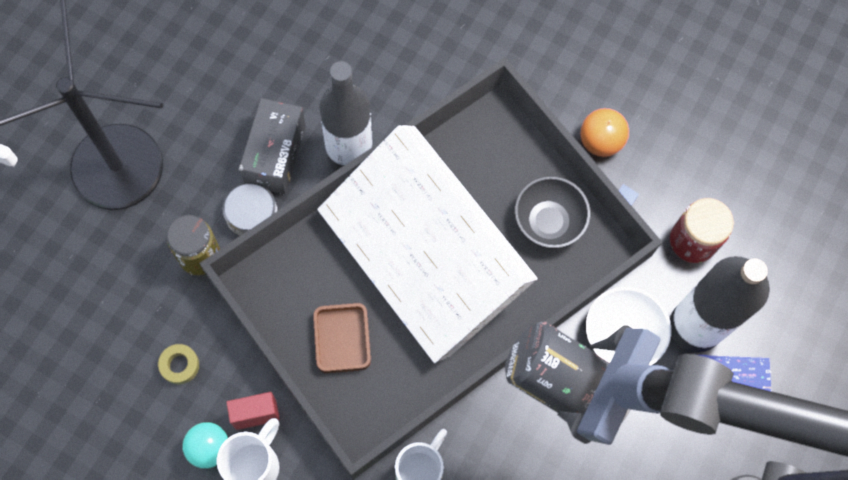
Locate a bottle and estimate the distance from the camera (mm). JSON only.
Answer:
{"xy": [345, 118], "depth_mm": 1643}

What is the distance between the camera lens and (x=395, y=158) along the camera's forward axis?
1697mm

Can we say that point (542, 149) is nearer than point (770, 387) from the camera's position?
No

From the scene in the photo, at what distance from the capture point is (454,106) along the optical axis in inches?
72.05

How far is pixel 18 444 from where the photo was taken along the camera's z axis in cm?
168.4

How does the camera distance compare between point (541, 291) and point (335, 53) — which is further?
point (335, 53)

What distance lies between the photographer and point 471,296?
1.657m

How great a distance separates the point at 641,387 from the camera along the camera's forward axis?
1.199 m

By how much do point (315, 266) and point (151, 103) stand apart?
1.395 feet

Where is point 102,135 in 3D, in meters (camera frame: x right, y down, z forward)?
(-0.493, -0.160, 1.692)

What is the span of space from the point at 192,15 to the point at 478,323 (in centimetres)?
75.6

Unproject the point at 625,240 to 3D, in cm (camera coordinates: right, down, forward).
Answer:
(32.9, 0.1, 180.6)

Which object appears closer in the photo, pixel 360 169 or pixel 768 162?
pixel 360 169

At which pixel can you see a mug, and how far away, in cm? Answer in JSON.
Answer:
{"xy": [421, 461], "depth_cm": 168.6}

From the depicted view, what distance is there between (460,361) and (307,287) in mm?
272

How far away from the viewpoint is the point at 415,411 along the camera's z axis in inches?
67.34

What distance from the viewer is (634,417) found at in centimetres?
171.8

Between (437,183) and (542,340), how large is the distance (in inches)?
15.91

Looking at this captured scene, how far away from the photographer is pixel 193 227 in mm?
1684
